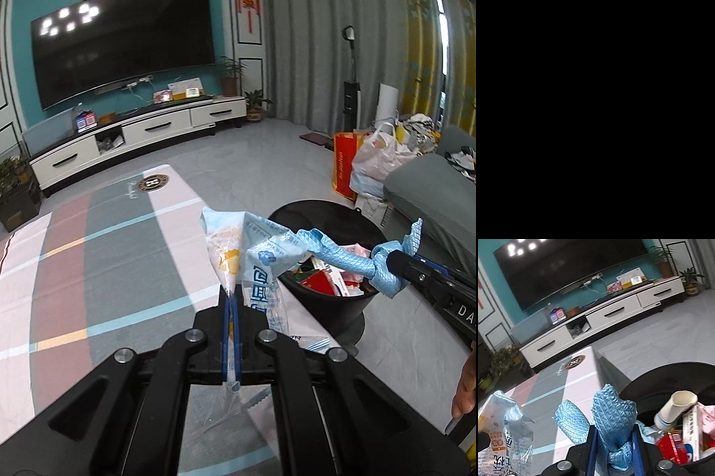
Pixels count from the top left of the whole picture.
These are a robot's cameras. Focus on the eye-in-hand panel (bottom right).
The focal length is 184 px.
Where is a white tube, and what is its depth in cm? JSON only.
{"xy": [674, 408], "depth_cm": 31.9}
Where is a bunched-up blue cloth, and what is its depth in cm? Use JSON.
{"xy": [614, 420], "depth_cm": 10.4}
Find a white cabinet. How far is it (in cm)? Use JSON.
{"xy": [606, 316], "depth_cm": 189.7}
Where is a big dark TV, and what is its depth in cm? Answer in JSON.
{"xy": [571, 253], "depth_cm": 166.6}
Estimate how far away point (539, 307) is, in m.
1.945
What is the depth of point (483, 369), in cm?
307.1
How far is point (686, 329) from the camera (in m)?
1.412
